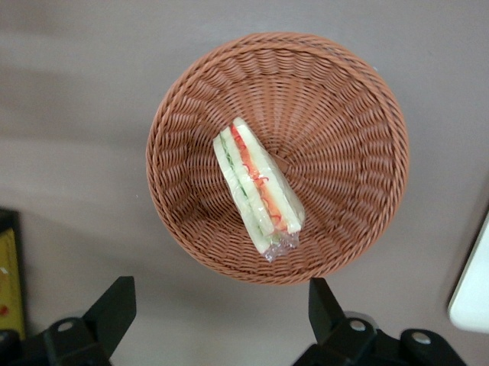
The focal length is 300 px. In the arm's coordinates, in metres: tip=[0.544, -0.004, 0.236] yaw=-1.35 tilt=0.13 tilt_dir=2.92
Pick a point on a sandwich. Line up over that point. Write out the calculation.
Sandwich: at (256, 183)
Where the gripper would land: (241, 198)
Gap right in the picture ≈ 0.015 m
Gap up in the picture ≈ 0.015 m
Picture right, in the arm's axes = (cos(yaw), sin(yaw)) = (cos(-1.35), sin(-1.35)) = (0.219, -0.976)
Picture up, in the arm's axes = (-sin(yaw), cos(yaw)) = (0.976, 0.219)
Move = gap right * picture right + gap up * picture up = 0.015 * (0.219, -0.976) + 0.015 * (0.976, 0.219) = (0.018, -0.011) m
Goal = tip + move = (0.544, -0.004) + (0.018, -0.011) = (0.562, -0.015) m
Length of the move = sqrt(0.018^2 + (-0.011)^2) = 0.021 m
Lined up already (within 0.02 m)? 0.021 >= 0.02, so no
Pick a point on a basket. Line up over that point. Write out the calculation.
Basket: at (351, 137)
Where the gripper would land: (241, 198)
Gap right in the picture ≈ 0.127 m
Gap up in the picture ≈ 0.051 m
Picture right, in the arm's axes = (cos(yaw), sin(yaw)) = (cos(-1.35), sin(-1.35)) = (0.219, -0.976)
Picture up, in the arm's axes = (-sin(yaw), cos(yaw)) = (0.976, 0.219)
Move = gap right * picture right + gap up * picture up = 0.127 * (0.219, -0.976) + 0.051 * (0.976, 0.219) = (0.078, -0.113) m
Goal = tip + move = (0.544, -0.004) + (0.078, -0.113) = (0.622, -0.117) m
Length of the move = sqrt(0.078^2 + (-0.113)^2) = 0.137 m
Lined up already (within 0.02 m)? 0.137 >= 0.02, so no
